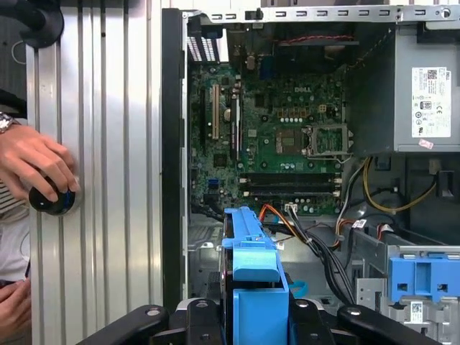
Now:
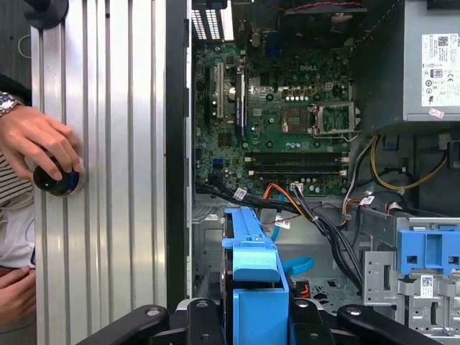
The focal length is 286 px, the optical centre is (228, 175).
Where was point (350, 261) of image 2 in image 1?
[342, 283]
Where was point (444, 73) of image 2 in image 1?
[433, 105]
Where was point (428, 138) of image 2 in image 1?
[418, 160]
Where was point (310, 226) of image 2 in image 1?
[304, 246]
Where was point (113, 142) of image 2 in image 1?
[109, 161]
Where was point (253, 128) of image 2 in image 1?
[248, 149]
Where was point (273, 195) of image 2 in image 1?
[267, 216]
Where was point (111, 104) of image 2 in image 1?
[107, 123]
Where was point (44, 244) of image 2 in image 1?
[39, 261]
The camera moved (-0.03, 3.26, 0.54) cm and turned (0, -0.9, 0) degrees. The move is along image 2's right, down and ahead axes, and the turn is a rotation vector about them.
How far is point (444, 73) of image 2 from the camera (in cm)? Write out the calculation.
Same point in image 1: (433, 105)
Lens distortion: small
Corrected for the turn = (433, 105) rotated by (0, 0.9, 0) degrees = (440, 104)
Parallax in y = 104 - 73 = 31 px
Pixels from centre = 104 - 175 = -71 px
Depth = (focal length * move down - pixels from centre * move ahead) / parallax = (286 * 3.26 - (-71) * 0.54) / 31 = (932.36 - (-38.34)) / 31 = 970.7 / 31 = 31.3 cm
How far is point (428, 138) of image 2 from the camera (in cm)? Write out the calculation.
Same point in image 1: (418, 160)
Lens distortion: small
Corrected for the turn = (418, 160) rotated by (0, 0.9, 0) degrees = (425, 160)
Parallax in y = 160 - 138 = 22 px
Pixels from centre = 160 - 175 = -15 px
Depth = (focal length * move down - pixels from centre * move ahead) / parallax = (286 * 3.26 - (-15) * 0.54) / 22 = (932.36 - (-8.1)) / 22 = 940.46 / 22 = 42.7 cm
